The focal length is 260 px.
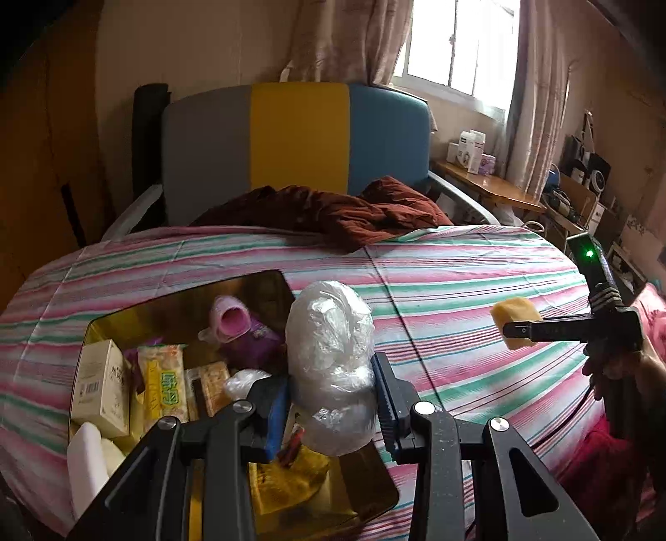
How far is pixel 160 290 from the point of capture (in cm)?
34.1

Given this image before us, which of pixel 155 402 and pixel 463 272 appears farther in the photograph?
pixel 463 272

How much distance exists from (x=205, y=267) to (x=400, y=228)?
14.75 inches

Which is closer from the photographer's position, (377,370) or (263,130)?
(377,370)

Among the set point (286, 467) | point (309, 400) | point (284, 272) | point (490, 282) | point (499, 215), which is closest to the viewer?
point (309, 400)

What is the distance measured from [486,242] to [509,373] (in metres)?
0.40

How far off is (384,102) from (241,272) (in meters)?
0.94

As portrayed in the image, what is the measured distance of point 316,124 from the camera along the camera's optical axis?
0.82 meters

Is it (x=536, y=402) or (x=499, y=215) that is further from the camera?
(x=499, y=215)

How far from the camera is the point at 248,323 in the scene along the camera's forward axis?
0.26m

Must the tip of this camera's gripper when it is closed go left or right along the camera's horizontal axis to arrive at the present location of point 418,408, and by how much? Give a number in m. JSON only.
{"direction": "right", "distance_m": 0.029}

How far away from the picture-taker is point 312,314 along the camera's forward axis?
3.90 inches

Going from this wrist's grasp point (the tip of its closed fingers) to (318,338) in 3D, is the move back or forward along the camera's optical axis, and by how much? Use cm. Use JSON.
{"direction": "back", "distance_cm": 3.4}

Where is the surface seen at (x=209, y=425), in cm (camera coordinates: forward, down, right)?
(6.8, 4.3, -4.0)

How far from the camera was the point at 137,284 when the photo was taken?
1.145 ft

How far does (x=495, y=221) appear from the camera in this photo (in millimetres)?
723

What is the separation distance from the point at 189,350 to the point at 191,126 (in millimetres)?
915

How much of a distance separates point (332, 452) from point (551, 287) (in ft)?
2.07

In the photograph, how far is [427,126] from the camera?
35.55 inches

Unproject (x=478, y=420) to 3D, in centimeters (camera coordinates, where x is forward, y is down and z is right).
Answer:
(22.2, 14.1, 16.1)

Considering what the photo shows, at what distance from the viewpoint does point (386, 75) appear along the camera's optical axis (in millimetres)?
838

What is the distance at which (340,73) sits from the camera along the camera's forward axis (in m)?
0.82

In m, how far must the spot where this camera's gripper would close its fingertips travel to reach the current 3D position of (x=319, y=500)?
0.15

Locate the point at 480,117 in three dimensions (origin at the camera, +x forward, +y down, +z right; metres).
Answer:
(1.127, -1.094, 0.933)

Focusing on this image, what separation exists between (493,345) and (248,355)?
0.32 m

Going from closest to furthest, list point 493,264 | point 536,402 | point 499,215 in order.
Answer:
point 536,402, point 493,264, point 499,215

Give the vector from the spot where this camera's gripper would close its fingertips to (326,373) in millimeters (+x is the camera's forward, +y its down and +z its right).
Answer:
(-36, -4, -2)
